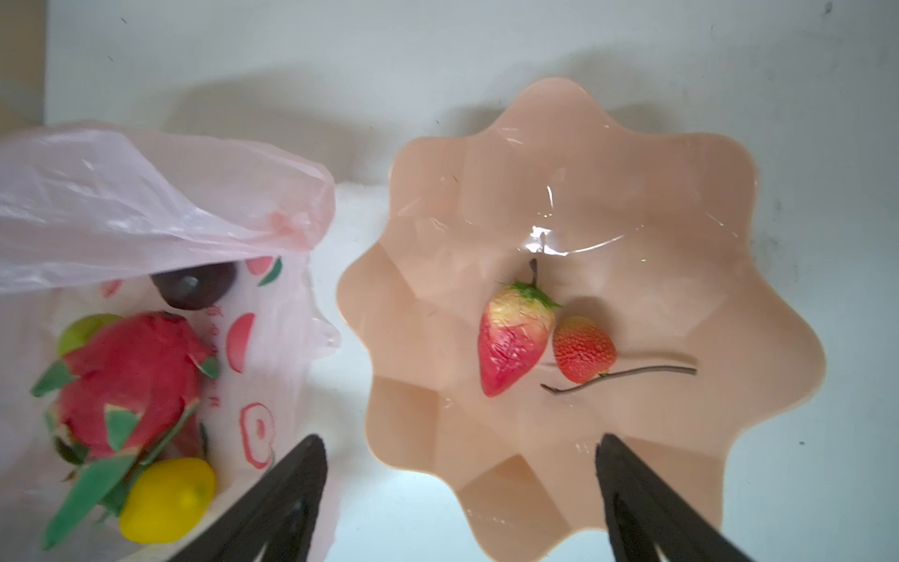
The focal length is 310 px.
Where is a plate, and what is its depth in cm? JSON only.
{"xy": [629, 209], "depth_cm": 20.2}
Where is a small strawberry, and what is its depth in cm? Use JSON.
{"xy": [585, 352], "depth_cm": 20.2}
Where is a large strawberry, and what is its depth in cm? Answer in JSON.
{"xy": [516, 321], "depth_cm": 20.3}
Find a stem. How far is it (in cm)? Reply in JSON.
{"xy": [657, 367], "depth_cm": 20.1}
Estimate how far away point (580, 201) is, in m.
0.215
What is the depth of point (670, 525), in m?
0.066
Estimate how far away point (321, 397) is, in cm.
29.4
